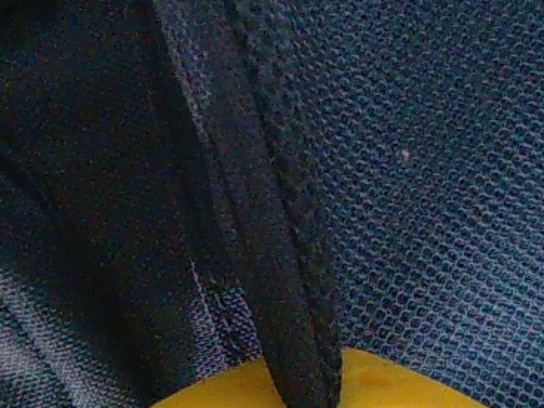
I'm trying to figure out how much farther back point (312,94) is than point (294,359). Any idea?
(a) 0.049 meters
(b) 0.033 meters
b
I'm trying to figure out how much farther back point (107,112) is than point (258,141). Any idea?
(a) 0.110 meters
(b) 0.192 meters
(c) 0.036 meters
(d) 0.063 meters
c
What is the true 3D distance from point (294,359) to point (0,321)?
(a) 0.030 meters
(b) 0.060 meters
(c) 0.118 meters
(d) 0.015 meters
b
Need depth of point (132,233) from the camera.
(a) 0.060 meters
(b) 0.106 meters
b
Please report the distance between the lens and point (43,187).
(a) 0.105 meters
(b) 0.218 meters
a
